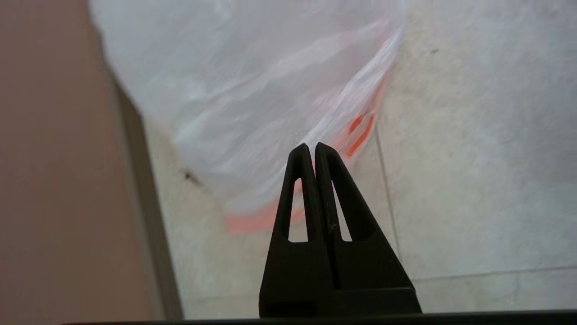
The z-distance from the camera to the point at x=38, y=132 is 281 mm.
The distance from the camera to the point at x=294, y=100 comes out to 281 mm.
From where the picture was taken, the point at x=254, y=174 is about 295 mm away.
